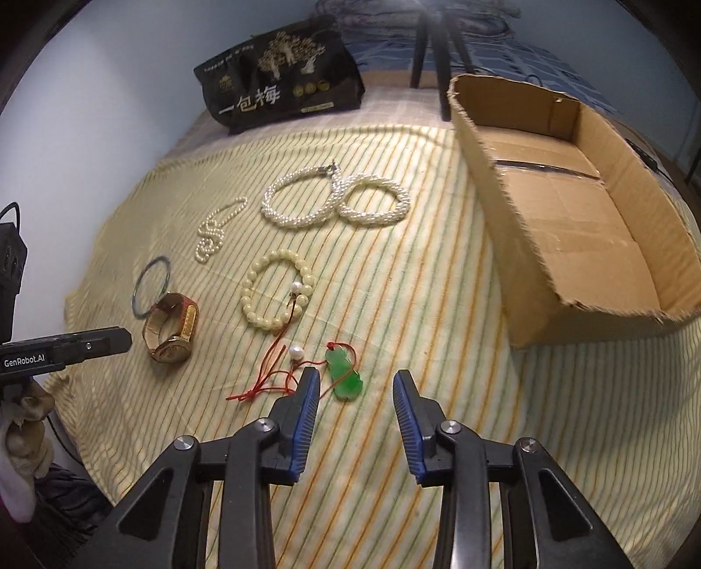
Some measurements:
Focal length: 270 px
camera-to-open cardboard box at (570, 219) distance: 15.5 centimetres.
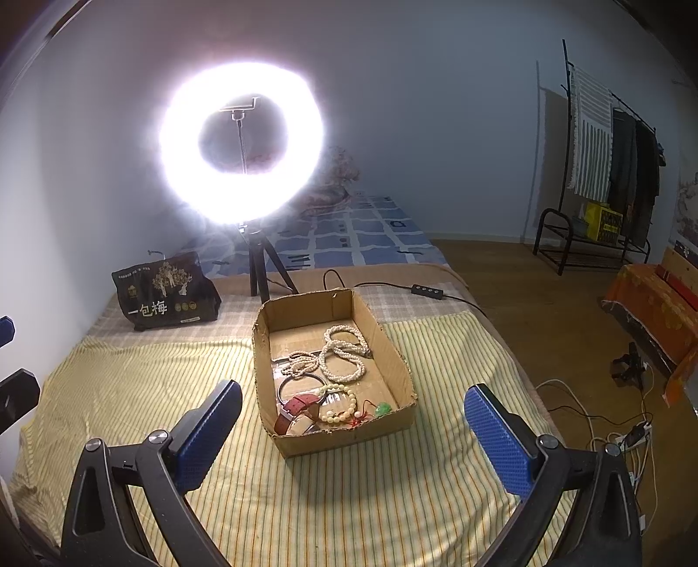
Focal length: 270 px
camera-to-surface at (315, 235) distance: 96.6 centimetres.
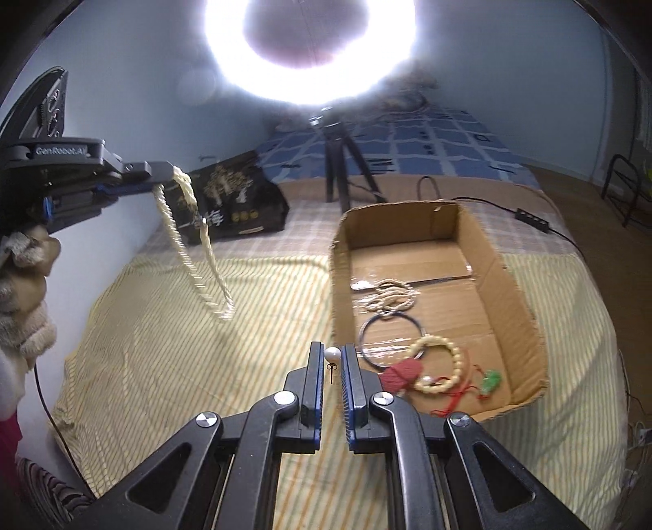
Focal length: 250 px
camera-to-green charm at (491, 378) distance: 18.9 centimetres.
